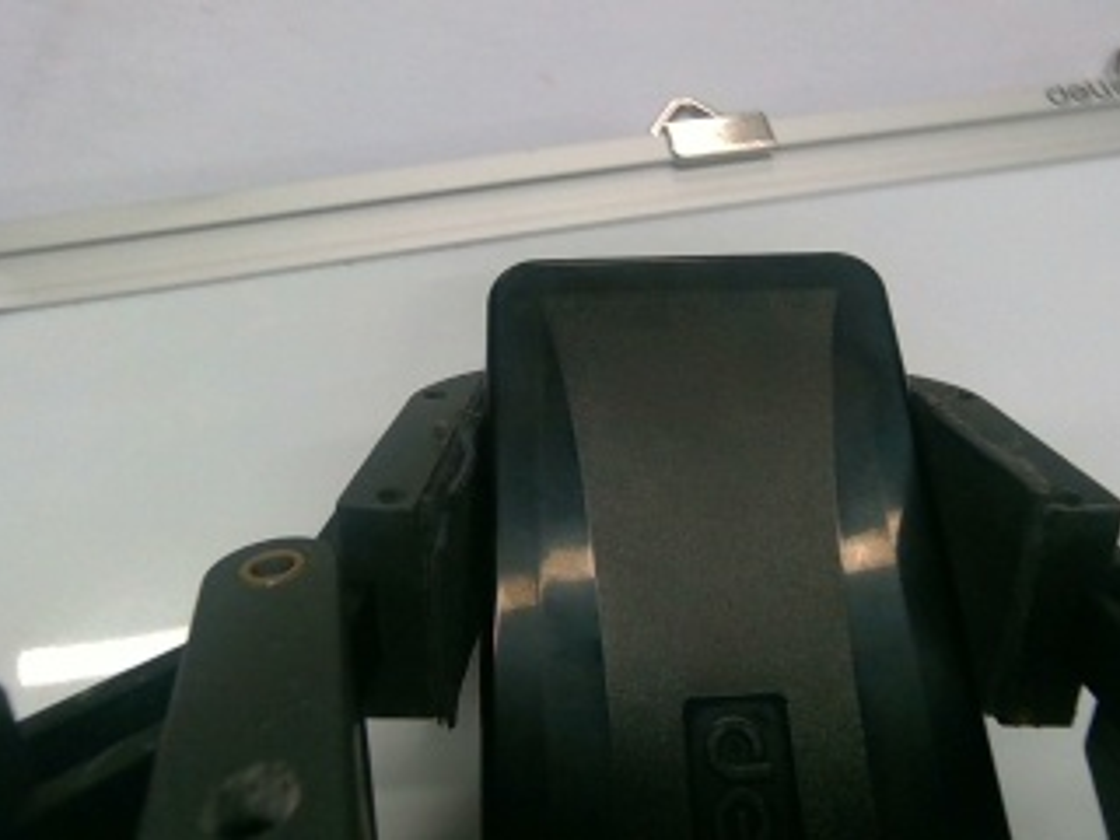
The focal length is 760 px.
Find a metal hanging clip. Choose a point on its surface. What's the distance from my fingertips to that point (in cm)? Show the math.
Where the fingertips would meet: at (677, 433), depth ≈ 11.2 cm
Metal hanging clip: at (715, 134), depth ≈ 13.3 cm
Ahead = object depth − fingertip depth = 13.3 − 11.2 = 2.1 cm
Right of the fingertips ≈ 0.9 cm
Down from the fingertips ≈ -5.2 cm
Distance = √(ahead² + right² + down²) = √(2.1² + 0.9² + (-5.2)²) = 5.7 cm
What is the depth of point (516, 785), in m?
0.07
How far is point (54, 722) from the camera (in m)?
0.06
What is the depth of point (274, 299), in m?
0.12
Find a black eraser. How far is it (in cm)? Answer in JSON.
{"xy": [691, 509], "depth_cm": 8.1}
